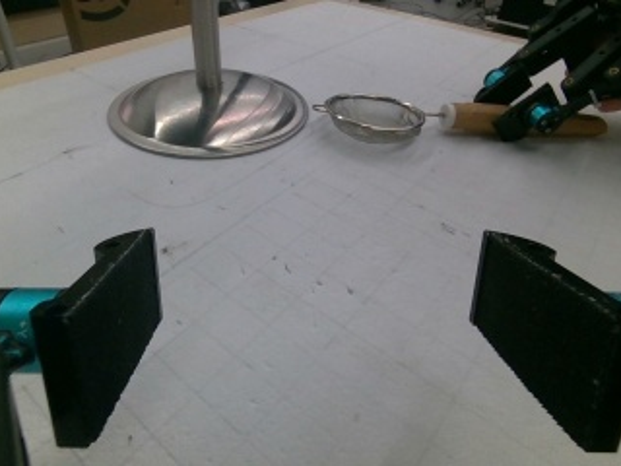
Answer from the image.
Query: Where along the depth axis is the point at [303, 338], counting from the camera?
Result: 169 mm
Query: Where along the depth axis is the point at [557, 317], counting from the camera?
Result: 77 mm
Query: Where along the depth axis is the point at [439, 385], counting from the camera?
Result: 160 mm
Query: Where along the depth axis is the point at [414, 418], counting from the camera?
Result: 149 mm
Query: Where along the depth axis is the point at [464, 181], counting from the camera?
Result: 271 mm
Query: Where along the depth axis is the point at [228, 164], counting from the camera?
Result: 260 mm
